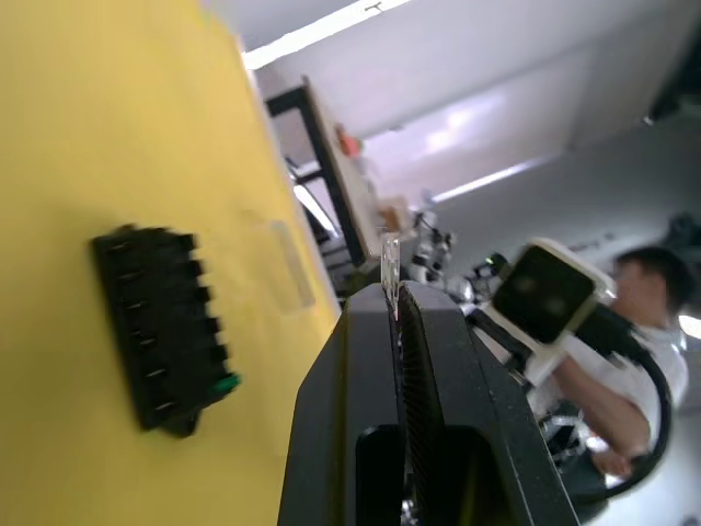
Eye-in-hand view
pixel (544, 275) depth value: 239 mm.
distance camera to pixel (347, 323): 76 mm.
pixel (292, 286) observed depth: 399 mm.
range to pixel (378, 368): 65 mm.
pixel (492, 295) z-depth: 257 mm.
pixel (315, 104) depth estimate: 1146 mm.
pixel (266, 264) depth from viewpoint: 393 mm.
pixel (544, 275) ↔ pixel (315, 104) distance: 1022 mm.
